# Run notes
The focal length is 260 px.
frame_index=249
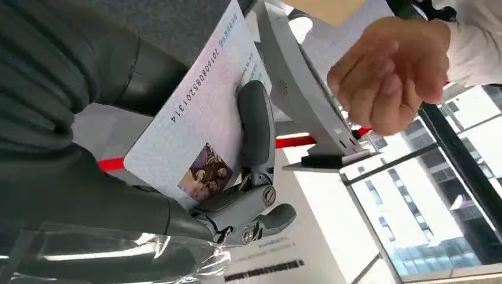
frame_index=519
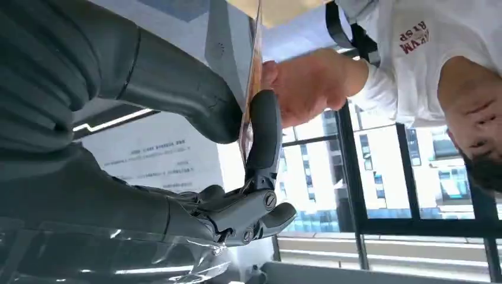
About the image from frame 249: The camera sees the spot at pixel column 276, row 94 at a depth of 140.1 cm.
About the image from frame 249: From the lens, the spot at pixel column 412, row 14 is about 89.1 cm away.
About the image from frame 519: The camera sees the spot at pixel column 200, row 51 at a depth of 260.2 cm.
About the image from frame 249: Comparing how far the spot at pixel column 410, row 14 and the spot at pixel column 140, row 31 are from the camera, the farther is the spot at pixel column 140, row 31.
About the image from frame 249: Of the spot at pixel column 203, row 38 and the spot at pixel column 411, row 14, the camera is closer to the spot at pixel column 411, row 14.
